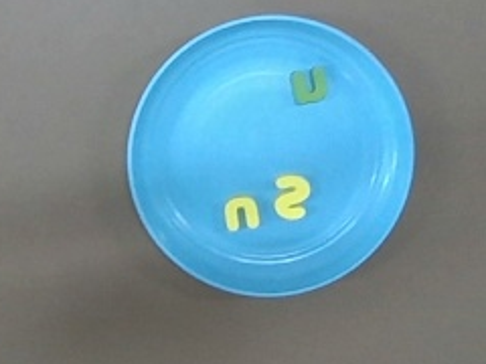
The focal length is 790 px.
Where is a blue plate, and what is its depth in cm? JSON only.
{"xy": [270, 138], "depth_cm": 55.8}
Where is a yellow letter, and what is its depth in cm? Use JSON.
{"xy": [296, 189], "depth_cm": 55.9}
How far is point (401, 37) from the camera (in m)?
0.556
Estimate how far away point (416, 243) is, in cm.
57.5
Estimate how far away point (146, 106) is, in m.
0.538
